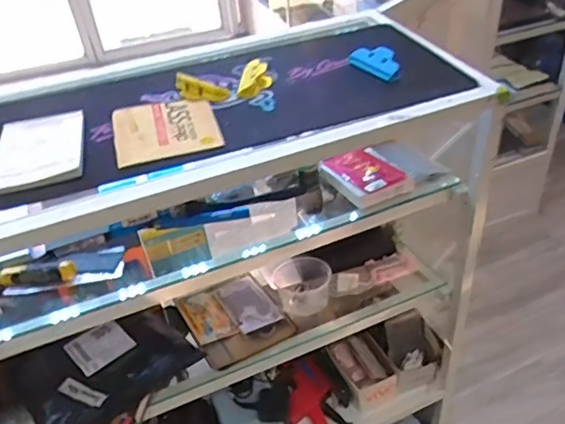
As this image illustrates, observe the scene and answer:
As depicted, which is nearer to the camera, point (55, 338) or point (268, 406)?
point (55, 338)

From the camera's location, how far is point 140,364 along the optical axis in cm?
91.2

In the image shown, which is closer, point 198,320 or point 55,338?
point 55,338

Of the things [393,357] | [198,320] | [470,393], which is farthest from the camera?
[470,393]

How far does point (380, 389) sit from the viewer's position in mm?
1207

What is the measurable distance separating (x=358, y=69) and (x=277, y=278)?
0.489 metres

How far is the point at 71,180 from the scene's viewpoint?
719 mm

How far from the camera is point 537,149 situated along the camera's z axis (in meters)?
1.898

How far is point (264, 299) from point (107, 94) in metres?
0.505

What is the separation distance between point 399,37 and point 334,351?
0.684 meters

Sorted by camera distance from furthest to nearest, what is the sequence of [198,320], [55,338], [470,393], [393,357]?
[470,393], [393,357], [198,320], [55,338]

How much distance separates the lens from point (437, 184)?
1012 millimetres

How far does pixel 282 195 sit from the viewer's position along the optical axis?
3.381ft

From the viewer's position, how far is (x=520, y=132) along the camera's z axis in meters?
2.035

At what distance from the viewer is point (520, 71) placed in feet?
6.243

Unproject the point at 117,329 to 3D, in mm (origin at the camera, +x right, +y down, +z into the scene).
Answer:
(-279, 199, 972)

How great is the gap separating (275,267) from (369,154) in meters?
0.314

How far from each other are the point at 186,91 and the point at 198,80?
0.083 feet

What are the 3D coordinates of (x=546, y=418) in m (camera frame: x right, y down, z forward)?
(0.703, 0.550, 1.445)

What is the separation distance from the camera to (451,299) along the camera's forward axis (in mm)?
1090

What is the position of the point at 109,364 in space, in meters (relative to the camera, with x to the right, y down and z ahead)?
(-0.277, 0.245, 0.919)

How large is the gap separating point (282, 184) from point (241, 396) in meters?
0.500

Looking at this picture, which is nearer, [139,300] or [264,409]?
[139,300]
